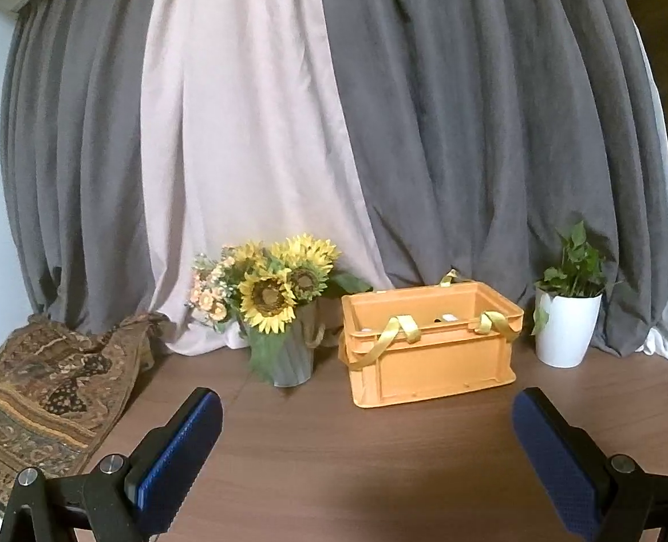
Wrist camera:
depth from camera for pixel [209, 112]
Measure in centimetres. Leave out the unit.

64.1

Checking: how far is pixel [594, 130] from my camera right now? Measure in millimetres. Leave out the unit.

506

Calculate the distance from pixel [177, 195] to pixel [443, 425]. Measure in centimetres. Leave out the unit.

69.8

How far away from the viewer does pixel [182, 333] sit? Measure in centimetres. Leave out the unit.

81.1

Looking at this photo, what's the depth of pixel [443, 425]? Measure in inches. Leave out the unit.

18.8

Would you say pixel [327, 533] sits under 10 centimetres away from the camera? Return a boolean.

false

